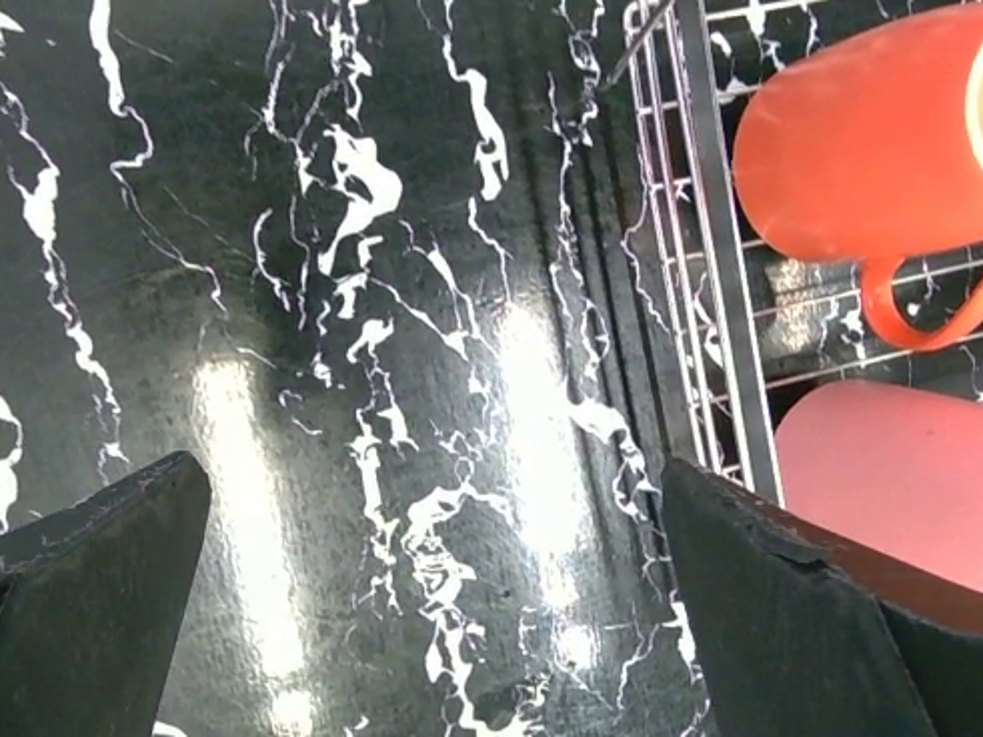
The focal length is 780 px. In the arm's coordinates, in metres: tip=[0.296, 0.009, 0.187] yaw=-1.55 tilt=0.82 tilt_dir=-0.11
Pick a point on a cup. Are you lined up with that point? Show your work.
Cup: pixel (927, 135)
Where the gripper would land if lowered vertically: (381, 390)
Error right in the picture ≈ 0.148 m
Error up in the picture ≈ 0.083 m
Picture right, in the arm's axes = (cos(yaw), sin(yaw)) = (cos(-1.55), sin(-1.55)) = (0.021, -1.000)
Picture up, in the arm's axes = (-sin(yaw), cos(yaw)) = (1.000, 0.021)
Move = error right × picture right + error up × picture up = 0.148 × (0.021, -1.000) + 0.083 × (1.000, 0.021) = (0.086, -0.146) m
Goal = tip + move = (0.296, 0.009) + (0.086, -0.146) = (0.382, -0.137) m
Length of the move = √(0.086² + (-0.146)²) = 0.169 m
Lined up (within 0.02 m)? 0.169 ≥ 0.02, so no
